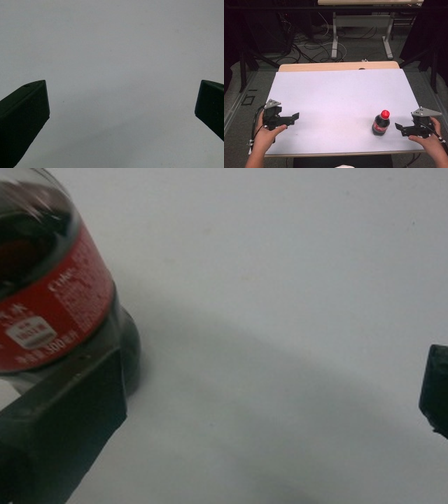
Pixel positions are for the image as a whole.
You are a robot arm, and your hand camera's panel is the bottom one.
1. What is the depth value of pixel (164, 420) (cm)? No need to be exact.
17
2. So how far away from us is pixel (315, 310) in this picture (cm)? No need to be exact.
20
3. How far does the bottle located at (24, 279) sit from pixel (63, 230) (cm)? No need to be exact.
2
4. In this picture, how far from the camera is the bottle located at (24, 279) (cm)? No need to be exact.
10
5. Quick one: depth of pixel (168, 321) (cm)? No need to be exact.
20
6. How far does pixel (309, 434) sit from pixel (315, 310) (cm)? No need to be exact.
8
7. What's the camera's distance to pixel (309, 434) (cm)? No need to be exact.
16
